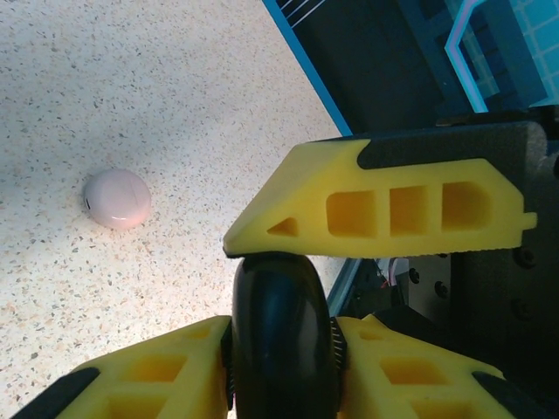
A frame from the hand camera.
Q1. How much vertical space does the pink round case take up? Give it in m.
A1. Approx. 0.021 meters.

